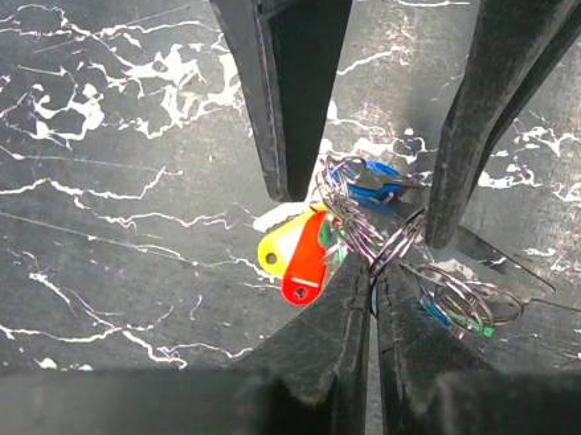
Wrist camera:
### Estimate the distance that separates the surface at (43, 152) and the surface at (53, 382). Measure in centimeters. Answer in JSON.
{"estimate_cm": 32.1}

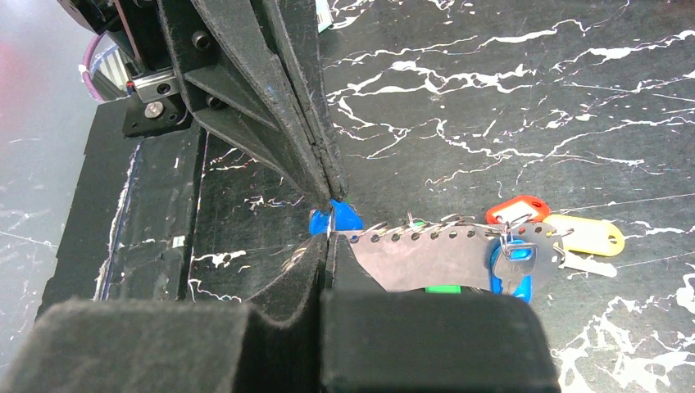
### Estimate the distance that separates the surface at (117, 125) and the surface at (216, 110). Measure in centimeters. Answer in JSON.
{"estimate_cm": 25.6}

